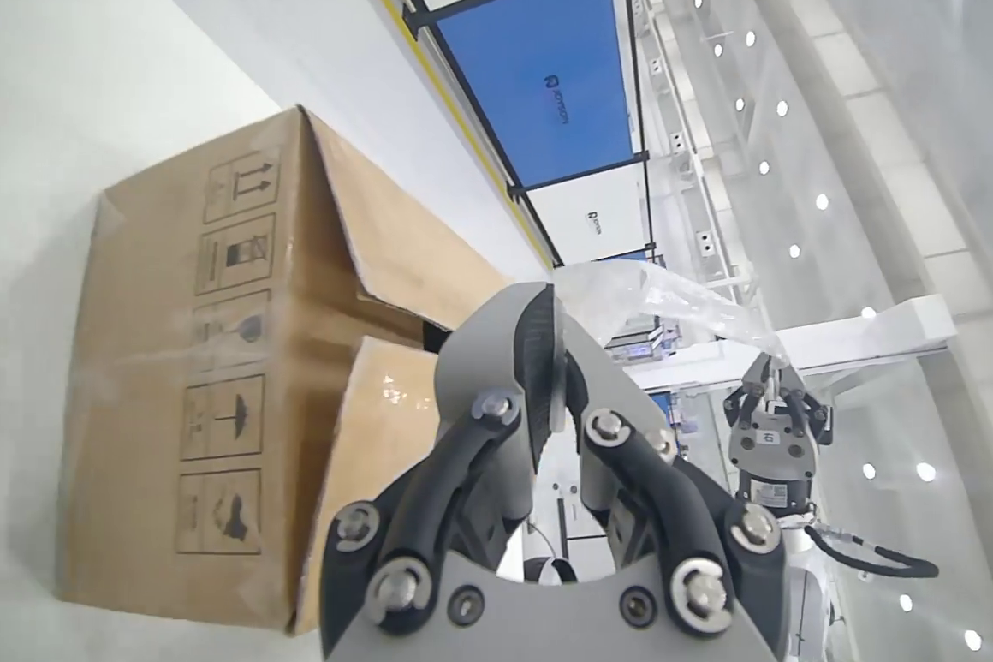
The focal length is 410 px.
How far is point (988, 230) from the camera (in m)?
3.678
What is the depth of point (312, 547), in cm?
15.5
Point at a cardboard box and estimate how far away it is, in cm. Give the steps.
Position in the image: (263, 278)
Endpoints: (230, 623), (324, 124)
Span in pixels = √((324 − 230)² + (623 − 124)²) = 508 px
Physical span ≈ 23.0 cm
Distance = focal length × physical span / span in pixels = 410 × 23.0 / 508 = 18.6 cm
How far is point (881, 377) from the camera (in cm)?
485.4
